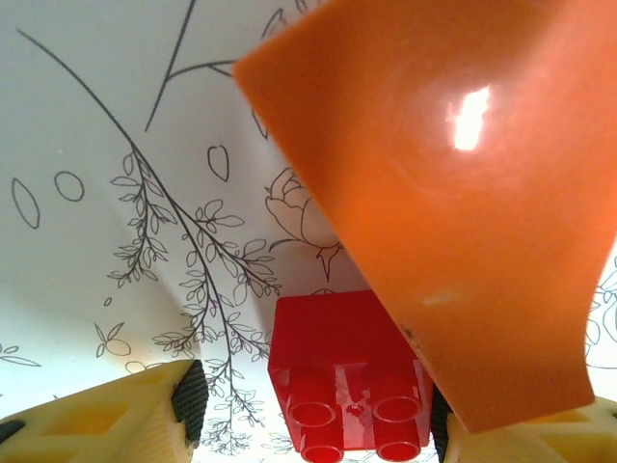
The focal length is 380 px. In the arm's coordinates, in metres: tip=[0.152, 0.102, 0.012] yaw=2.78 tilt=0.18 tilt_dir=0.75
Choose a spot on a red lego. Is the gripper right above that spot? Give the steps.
Red lego: at (349, 371)
Spot straight below the gripper: (316, 374)
Gap right in the picture: about 0.007 m
Gap up in the picture: about 0.020 m
Picture right, in the arm's axes = (cos(yaw), sin(yaw)) = (cos(2.78), sin(2.78)) = (-0.935, 0.354)
Picture up, in the arm's axes = (-sin(yaw), cos(yaw)) = (-0.354, -0.935)
Move = gap right * picture right + gap up * picture up = 0.007 * (-0.935, 0.354) + 0.020 * (-0.354, -0.935) = (-0.014, -0.016) m
Goal = tip + move = (0.152, 0.102) + (-0.014, -0.016) = (0.138, 0.086) m
Length of the move = sqrt((-0.014)^2 + (-0.016)^2) = 0.021 m
Lined up (within 0.02 m)? 0.021 >= 0.02, so no
